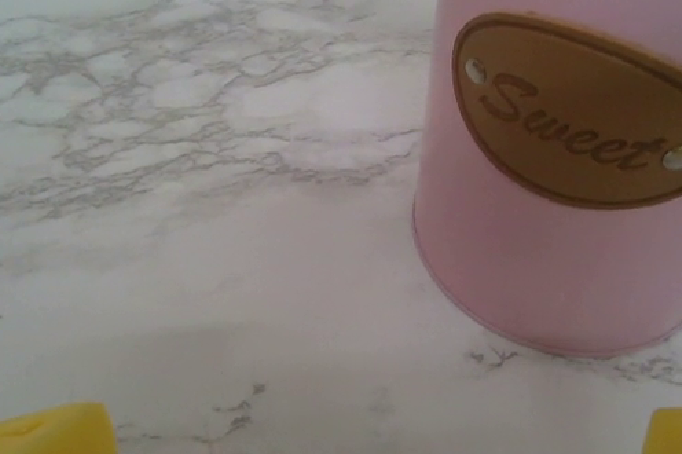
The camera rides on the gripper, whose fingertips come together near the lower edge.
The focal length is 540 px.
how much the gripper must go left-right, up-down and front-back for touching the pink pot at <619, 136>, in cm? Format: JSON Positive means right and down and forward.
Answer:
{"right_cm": 4.5, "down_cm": -4.4, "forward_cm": 3.0}
